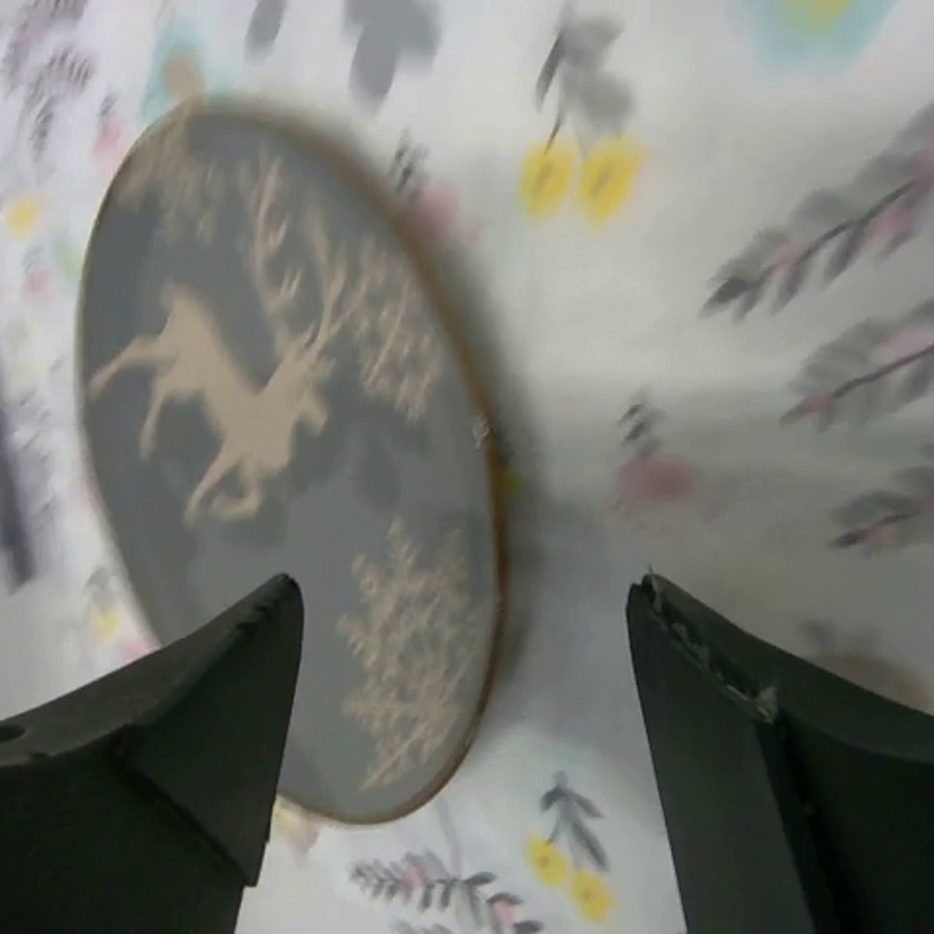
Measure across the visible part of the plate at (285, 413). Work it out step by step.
Real size ~ 20.7 cm
Edges: (167, 116), (419, 803)
Size in the image = sqrt((419 - 167)**2 + (803 - 116)**2) = 732 px
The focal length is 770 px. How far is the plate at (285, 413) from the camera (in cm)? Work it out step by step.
Depth = focal length * real size / size in the image = 770 * 20.7 / 732 = 21.8 cm
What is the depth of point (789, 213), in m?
0.126
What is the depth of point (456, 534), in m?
0.185
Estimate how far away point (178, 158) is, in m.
0.224
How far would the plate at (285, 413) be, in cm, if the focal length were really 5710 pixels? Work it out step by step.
Depth = focal length * real size / size in the image = 5710 * 20.7 / 732 = 161.5 cm
